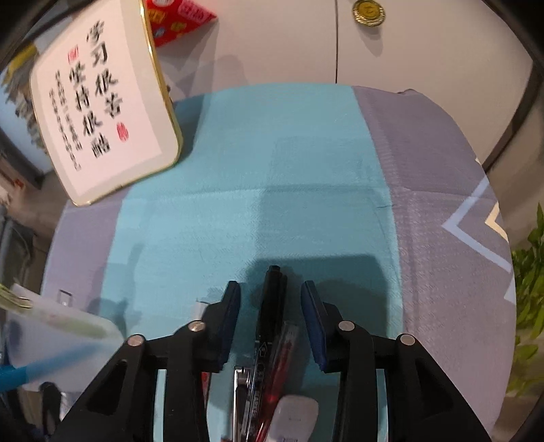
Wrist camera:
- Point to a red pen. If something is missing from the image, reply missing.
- (281, 360)
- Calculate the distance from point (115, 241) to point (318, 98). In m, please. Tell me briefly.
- Approximately 0.273m.
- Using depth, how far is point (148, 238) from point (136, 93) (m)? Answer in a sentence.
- It comes to 0.139m.
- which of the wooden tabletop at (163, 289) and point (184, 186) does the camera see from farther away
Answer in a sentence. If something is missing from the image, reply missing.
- missing
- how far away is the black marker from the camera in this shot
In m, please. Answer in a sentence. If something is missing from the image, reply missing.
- That's 0.117m.
